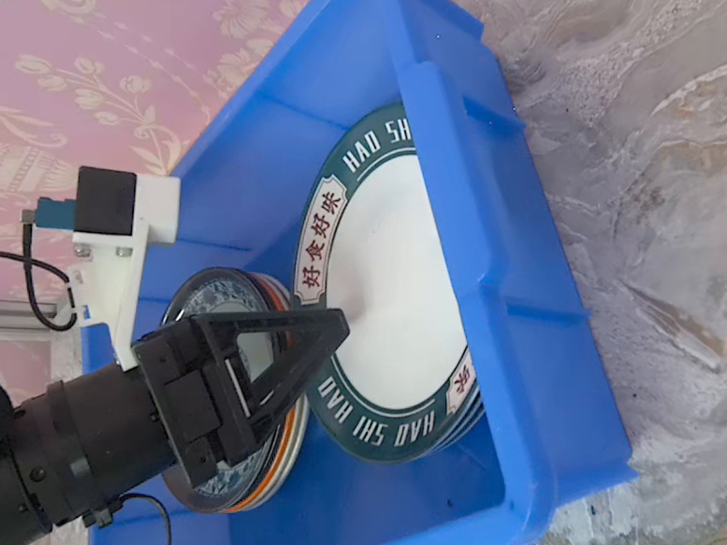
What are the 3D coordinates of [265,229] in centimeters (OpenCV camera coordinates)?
(-6.7, -3.0, 47.0)

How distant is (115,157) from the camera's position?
0.674 meters

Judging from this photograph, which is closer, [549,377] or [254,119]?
[549,377]

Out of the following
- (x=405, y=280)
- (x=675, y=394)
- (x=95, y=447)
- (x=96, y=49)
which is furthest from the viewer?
(x=96, y=49)

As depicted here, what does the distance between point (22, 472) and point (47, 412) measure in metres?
0.025

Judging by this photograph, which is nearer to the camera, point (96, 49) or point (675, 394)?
point (675, 394)

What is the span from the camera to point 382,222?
0.373 metres

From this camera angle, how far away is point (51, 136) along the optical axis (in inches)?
24.68

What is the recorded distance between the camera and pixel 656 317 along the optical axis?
259 millimetres

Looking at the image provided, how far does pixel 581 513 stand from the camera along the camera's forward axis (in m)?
0.278

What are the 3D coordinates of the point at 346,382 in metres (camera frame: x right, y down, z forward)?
(-0.007, 0.060, 0.379)

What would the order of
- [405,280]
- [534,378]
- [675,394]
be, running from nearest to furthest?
[534,378] < [675,394] < [405,280]

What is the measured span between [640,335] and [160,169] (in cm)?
56.5

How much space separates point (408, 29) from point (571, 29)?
103 millimetres

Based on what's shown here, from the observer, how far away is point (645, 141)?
0.886 ft

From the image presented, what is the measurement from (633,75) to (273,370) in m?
0.228

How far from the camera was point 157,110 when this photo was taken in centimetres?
62.0

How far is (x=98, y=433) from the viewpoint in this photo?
1.001 ft

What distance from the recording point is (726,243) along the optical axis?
23.9 cm

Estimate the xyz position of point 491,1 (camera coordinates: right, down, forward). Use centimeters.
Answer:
(7.5, -14.6, 35.0)

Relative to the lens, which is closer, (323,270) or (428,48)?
(428,48)

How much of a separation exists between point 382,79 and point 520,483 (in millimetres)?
229

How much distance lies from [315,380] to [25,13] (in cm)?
34.2
